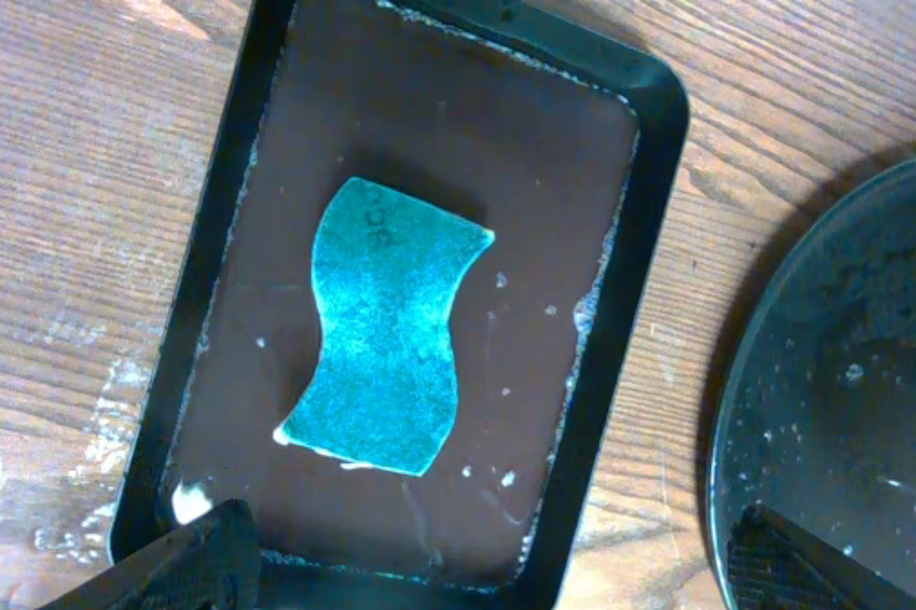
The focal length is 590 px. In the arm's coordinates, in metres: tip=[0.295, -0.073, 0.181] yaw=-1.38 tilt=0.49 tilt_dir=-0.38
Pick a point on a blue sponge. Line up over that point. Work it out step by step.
Blue sponge: at (386, 326)
Spot straight below the gripper: (385, 386)
Offset right in the picture: about 0.000 m
Offset up in the picture: about 0.025 m
Picture right, in the arm's axes = (cos(yaw), sin(yaw)) = (cos(-1.38), sin(-1.38)) = (0.190, -0.982)
Picture up, in the arm's axes = (-sin(yaw), cos(yaw)) = (0.982, 0.190)
Move = offset right * picture right + offset up * picture up = 0.000 * (0.190, -0.982) + 0.025 * (0.982, 0.190) = (0.025, 0.005) m
Goal = tip + move = (0.295, -0.073) + (0.025, 0.005) = (0.320, -0.068) m
Length of the move = sqrt(0.025^2 + 0.005^2) = 0.025 m
Already lined up (within 0.02 m)? 0.025 >= 0.02, so no
